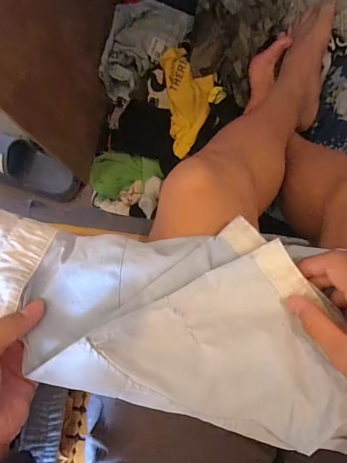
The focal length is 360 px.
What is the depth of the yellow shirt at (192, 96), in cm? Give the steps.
Endpoints: (171, 47), (186, 155)
Actual size ≈ 23.8 cm
Apparent size = √((186 − 171)² + (155 − 47)²) = 109 px
Depth = focal length × actual size / apparent size = 360 × 23.8 / 109 = 78.6 cm
